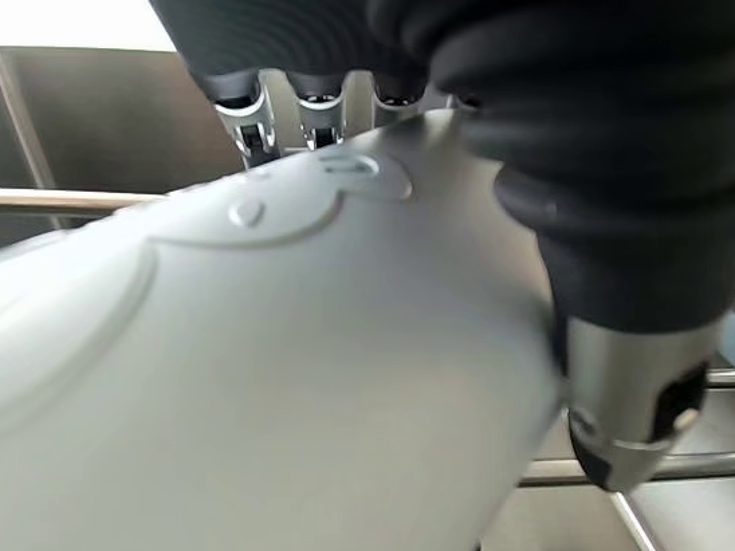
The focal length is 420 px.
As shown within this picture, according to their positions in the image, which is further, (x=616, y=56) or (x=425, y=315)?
(x=425, y=315)

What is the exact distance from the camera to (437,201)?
0.09 metres

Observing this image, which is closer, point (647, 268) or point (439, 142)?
point (647, 268)

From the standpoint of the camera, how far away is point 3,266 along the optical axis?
0.242 ft

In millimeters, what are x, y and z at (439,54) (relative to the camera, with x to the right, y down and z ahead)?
(11, -32, 63)

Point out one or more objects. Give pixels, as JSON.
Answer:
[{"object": "pale grey cup", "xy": [216, 400]}]

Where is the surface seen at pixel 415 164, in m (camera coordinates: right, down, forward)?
(0.011, -0.025, 0.096)

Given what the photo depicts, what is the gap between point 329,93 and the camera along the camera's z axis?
14.5cm

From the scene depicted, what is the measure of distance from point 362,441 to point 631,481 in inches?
2.36

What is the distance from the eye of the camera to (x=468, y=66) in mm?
59

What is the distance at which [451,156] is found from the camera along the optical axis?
9.8 cm

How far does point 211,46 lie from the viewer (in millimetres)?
83

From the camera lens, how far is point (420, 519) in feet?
0.20

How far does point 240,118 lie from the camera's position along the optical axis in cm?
15.3

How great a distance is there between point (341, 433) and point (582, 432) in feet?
0.16

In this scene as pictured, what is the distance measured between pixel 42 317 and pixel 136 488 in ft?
0.10

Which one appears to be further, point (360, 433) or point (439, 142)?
point (439, 142)
